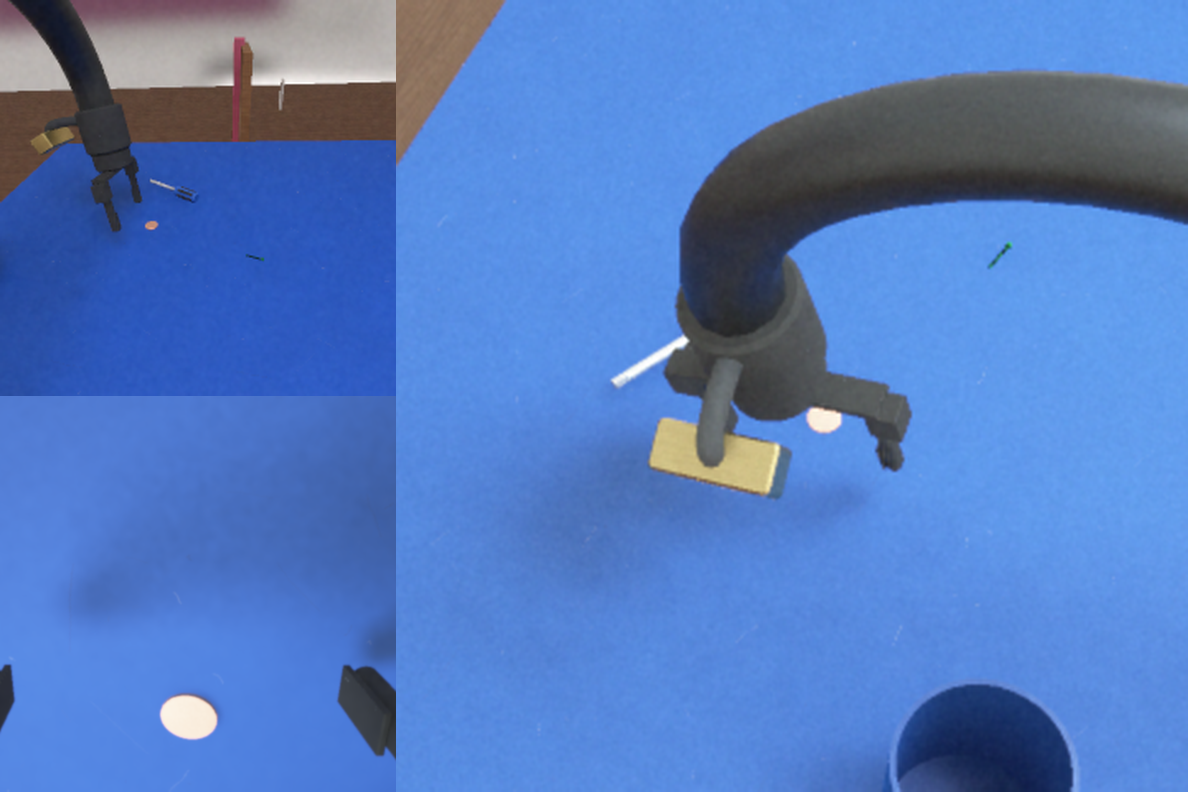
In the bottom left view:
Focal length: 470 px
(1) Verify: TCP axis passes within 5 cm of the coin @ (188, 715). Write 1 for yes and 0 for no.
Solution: 1
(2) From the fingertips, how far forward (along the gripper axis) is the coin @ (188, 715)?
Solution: Around 2.6 cm forward.
